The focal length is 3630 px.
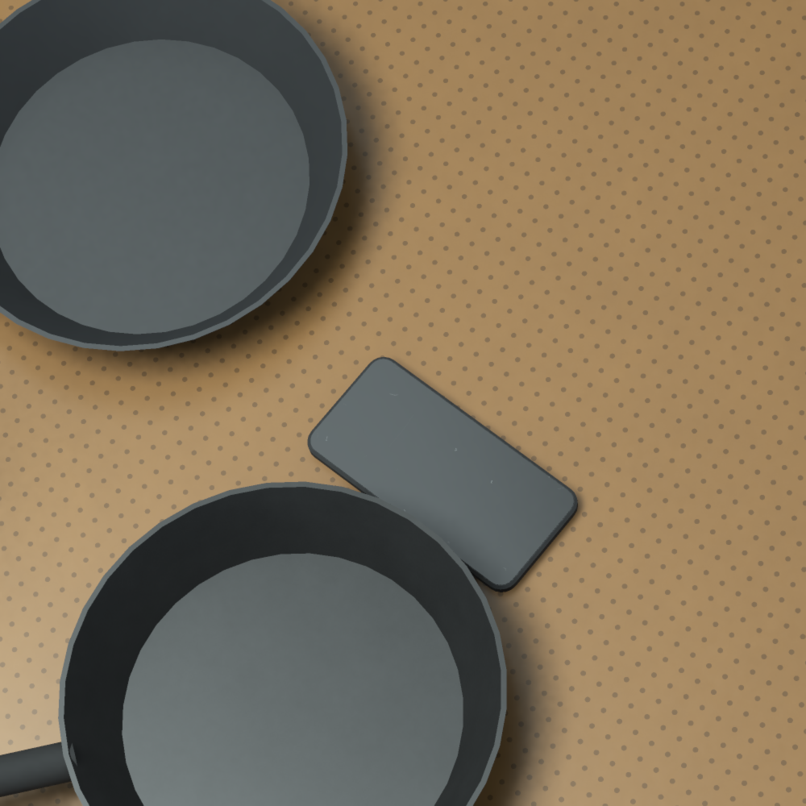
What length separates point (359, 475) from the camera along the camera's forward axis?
6.567 feet

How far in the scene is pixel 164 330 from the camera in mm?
2051

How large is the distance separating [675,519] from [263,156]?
0.32m

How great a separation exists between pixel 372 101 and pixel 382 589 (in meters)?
0.30

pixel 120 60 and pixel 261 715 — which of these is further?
pixel 120 60

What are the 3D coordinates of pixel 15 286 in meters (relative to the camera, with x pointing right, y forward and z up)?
(-0.220, 2.062, 0.066)

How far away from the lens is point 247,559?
1.99 m

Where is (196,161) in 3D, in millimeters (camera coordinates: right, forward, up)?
(-119, 2088, 139)

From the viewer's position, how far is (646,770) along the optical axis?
1932 millimetres

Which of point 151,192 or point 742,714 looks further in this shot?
point 151,192

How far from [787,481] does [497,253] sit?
213mm

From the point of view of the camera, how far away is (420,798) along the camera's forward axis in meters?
1.94

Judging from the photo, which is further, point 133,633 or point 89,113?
point 89,113

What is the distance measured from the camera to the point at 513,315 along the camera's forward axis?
203.5 centimetres

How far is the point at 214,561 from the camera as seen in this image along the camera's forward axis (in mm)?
1989

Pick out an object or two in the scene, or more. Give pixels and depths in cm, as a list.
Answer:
- phone [443,471]: 199.7 cm

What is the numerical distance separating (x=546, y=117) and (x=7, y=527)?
386 mm

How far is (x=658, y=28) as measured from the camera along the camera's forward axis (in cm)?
209.1
